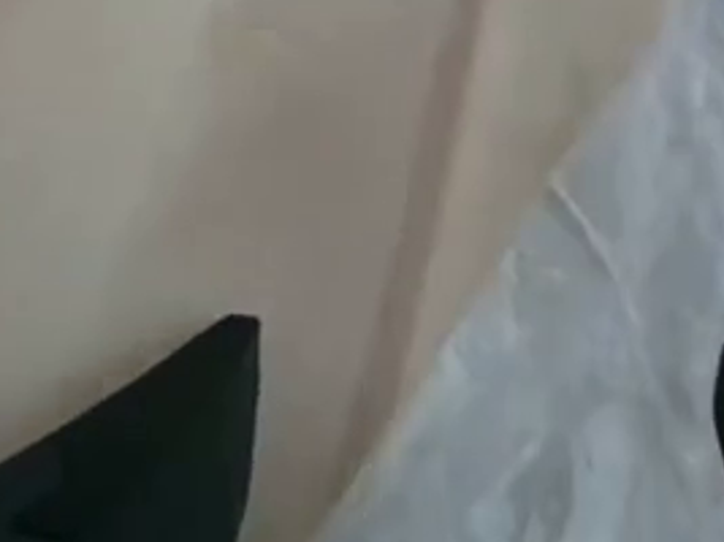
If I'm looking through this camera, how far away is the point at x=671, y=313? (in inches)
6.4 inches.
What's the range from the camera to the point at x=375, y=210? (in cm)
Roughly 12.9 centimeters.
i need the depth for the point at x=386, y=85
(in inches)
Roughly 5.3 inches from the viewpoint.
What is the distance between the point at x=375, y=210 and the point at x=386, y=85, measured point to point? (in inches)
The distance is about 0.8 inches.
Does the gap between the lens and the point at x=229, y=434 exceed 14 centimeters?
no
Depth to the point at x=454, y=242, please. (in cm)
It's roughly 13.6 centimeters from the lens.
